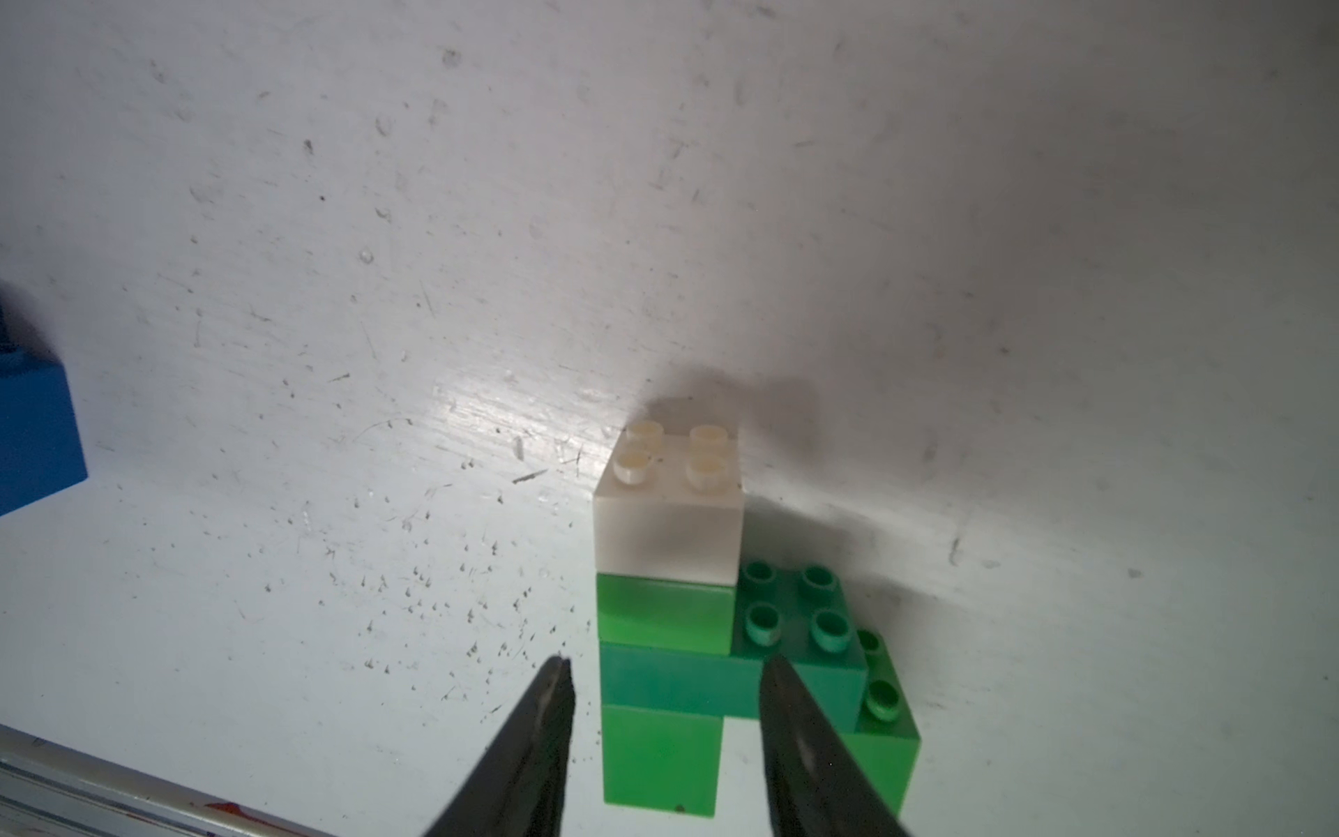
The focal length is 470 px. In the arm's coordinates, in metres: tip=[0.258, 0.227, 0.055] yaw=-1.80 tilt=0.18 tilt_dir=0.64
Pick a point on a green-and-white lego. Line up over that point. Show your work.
Green-and-white lego: pixel (664, 615)
Going straight down, the gripper lands at: (677, 626)
Offset right in the picture ≈ -0.004 m
Offset up in the picture ≈ 0.002 m
Picture right, in the arm's axes = (cos(yaw), sin(yaw)) = (cos(-1.80), sin(-1.80)) = (-0.227, -0.974)
Picture up, in the arm's axes = (-sin(yaw), cos(yaw)) = (0.974, -0.227)
Move = offset right × picture right + offset up × picture up = -0.004 × (-0.227, -0.974) + 0.002 × (0.974, -0.227) = (0.003, 0.003) m
New position = tip + move = (0.258, 0.227) + (0.003, 0.003) = (0.261, 0.230) m
Distance to move = √(0.003² + 0.003²) = 0.004 m
Lined up already (within 0.02 m)? 0.004 < 0.02, so yes
